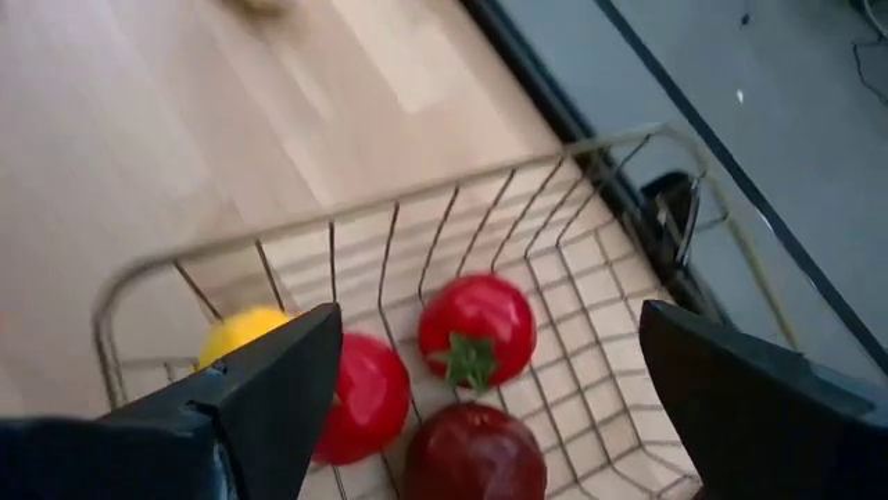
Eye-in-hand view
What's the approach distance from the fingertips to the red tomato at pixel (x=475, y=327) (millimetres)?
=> 127 millimetres
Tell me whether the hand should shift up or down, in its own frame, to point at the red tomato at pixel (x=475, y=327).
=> down
